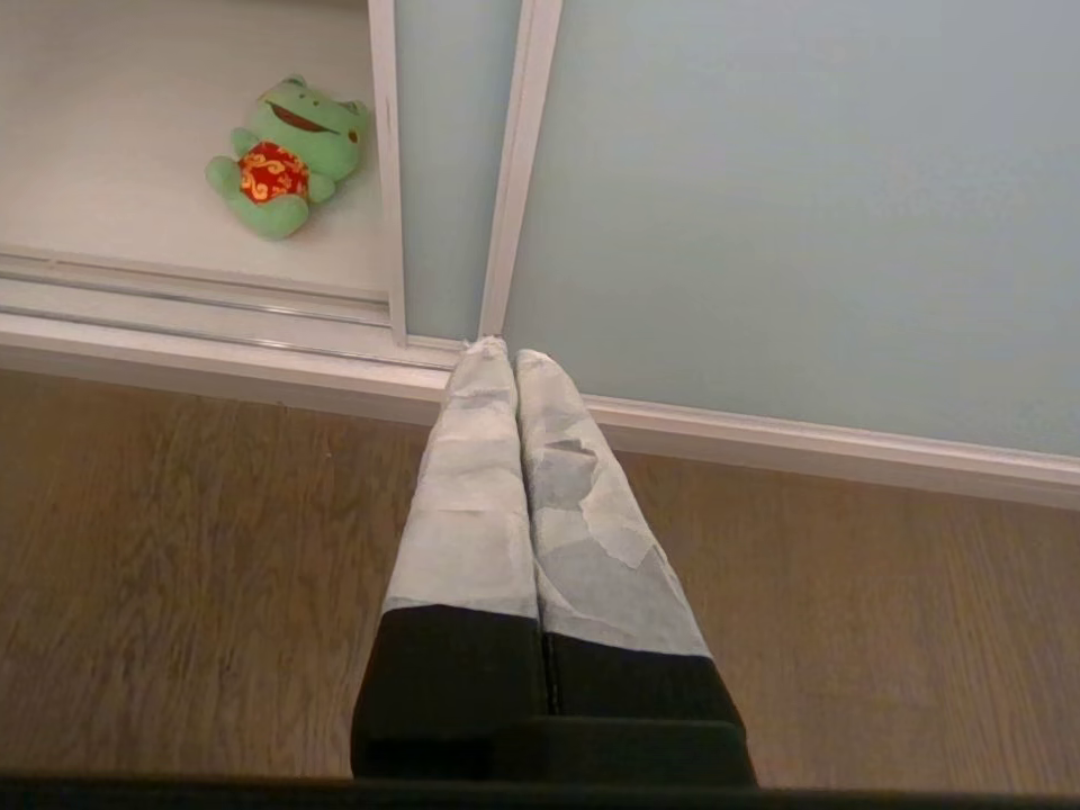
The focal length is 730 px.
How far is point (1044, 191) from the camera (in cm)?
42.7
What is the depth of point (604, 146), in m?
0.43
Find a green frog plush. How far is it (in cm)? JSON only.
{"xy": [299, 138], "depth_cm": 73.1}
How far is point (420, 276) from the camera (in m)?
0.62
